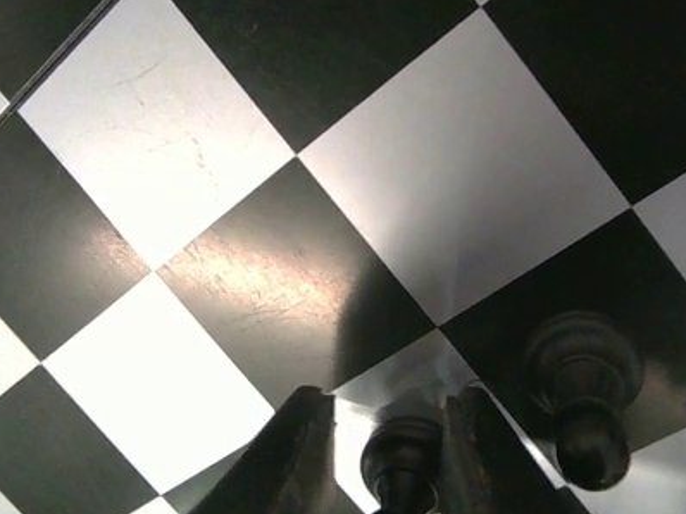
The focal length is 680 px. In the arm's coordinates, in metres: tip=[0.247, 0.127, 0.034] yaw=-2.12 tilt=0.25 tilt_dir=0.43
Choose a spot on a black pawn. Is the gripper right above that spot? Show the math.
Black pawn: pixel (583, 369)
Going straight down, the gripper lands at: (404, 397)
Error right in the image ≈ 0.024 m
Error up in the image ≈ 0.015 m
Image right, in the arm's axes = (cos(yaw), sin(yaw)) = (cos(-2.12), sin(-2.12)) = (-0.522, -0.853)
Image up, in the arm's axes = (-sin(yaw), cos(yaw)) = (0.853, -0.522)
Move = error right * image right + error up * image up = 0.024 * (-0.522, -0.853) + 0.015 * (0.853, -0.522) = (0.000, -0.028) m
New position = tip + move = (0.247, 0.127) + (0.000, -0.028) = (0.247, 0.099) m
Distance to move = sqrt(0.000^2 + (-0.028)^2) = 0.028 m
Lined up (within 0.02 m)? 0.028 >= 0.02, so no
